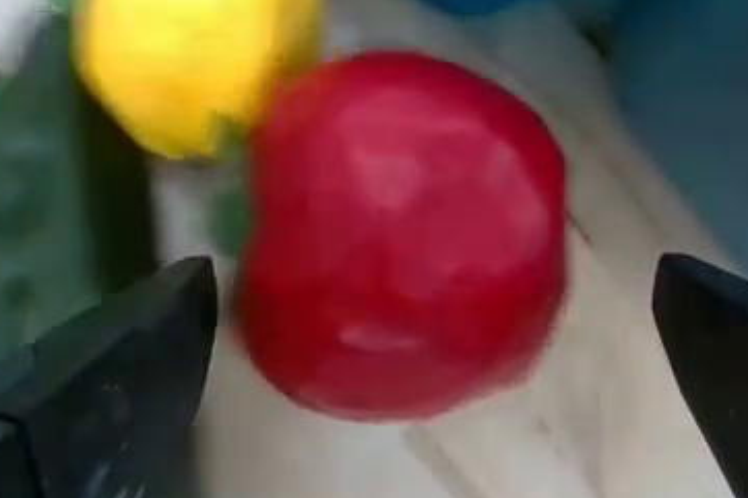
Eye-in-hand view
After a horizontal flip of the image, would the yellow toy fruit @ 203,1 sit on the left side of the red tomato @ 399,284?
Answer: no
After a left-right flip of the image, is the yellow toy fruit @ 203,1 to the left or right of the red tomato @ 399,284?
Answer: right
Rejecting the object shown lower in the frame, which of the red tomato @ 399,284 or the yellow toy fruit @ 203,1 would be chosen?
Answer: the yellow toy fruit
